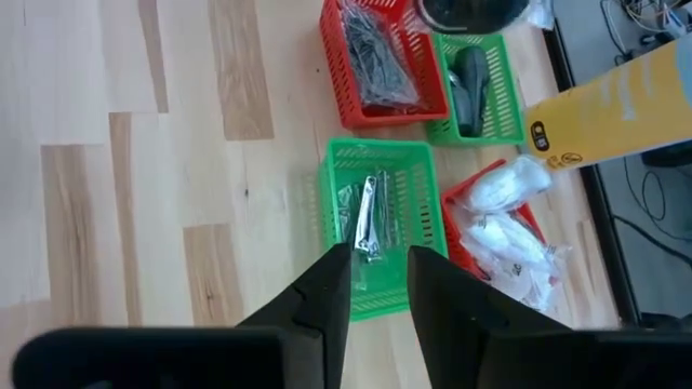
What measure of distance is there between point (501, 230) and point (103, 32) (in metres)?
0.390

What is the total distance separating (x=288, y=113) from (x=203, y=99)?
79mm

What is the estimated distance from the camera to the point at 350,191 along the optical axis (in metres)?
0.357

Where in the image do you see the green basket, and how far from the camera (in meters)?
[372, 226], 0.351 meters

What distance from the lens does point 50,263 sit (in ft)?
0.805

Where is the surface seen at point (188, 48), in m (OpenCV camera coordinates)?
(-0.143, -0.135, 0.318)

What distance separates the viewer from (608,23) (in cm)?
258.8

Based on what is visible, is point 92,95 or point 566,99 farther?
point 566,99

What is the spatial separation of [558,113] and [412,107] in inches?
8.22

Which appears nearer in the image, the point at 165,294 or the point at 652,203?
the point at 165,294

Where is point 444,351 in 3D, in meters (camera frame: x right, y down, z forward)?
(0.022, 0.034, 0.076)

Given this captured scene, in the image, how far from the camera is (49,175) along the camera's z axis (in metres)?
0.255

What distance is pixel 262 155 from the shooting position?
33.0 cm

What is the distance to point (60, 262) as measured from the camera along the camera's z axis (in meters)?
0.248

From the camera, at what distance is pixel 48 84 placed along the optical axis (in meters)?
0.265

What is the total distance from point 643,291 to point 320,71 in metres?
2.602

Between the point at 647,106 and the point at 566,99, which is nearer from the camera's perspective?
the point at 647,106

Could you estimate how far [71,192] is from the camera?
25.9cm
